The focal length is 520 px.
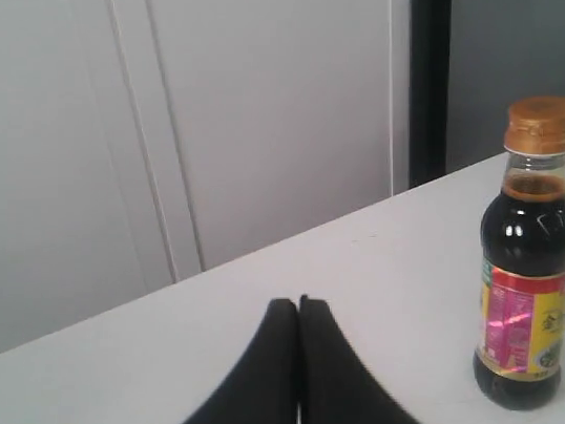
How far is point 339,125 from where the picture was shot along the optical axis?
109.1 cm

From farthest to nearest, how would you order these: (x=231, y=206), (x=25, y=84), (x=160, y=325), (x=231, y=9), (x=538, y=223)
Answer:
1. (x=231, y=206)
2. (x=231, y=9)
3. (x=25, y=84)
4. (x=160, y=325)
5. (x=538, y=223)

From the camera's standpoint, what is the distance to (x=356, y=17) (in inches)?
40.41

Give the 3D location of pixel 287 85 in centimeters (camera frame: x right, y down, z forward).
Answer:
(0.9, -24.9, 100.9)

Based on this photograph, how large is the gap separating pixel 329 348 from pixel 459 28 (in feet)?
4.112

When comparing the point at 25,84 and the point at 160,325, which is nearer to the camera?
the point at 160,325

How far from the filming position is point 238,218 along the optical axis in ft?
3.489

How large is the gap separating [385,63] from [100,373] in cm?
84.1

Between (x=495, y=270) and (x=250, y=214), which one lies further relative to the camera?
(x=250, y=214)

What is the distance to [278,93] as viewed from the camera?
3.306 ft

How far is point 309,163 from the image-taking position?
109.1cm

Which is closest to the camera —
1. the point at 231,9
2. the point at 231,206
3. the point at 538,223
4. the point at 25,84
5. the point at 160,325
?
the point at 538,223

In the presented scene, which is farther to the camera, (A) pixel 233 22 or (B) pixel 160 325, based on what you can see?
(A) pixel 233 22

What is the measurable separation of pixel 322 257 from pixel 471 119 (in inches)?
32.28

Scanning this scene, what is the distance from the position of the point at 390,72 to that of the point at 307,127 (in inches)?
8.70

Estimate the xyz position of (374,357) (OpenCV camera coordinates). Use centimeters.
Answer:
(8.8, 13.9, 49.8)

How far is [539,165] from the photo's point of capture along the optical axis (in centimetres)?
33.6

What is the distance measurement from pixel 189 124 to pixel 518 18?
2.842ft

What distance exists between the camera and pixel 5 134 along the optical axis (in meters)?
0.818

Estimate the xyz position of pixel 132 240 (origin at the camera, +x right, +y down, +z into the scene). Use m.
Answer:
(-0.276, 0.053, 0.962)

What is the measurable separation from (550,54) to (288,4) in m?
0.796

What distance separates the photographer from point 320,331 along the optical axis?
0.100m

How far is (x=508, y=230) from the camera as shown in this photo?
0.351 m
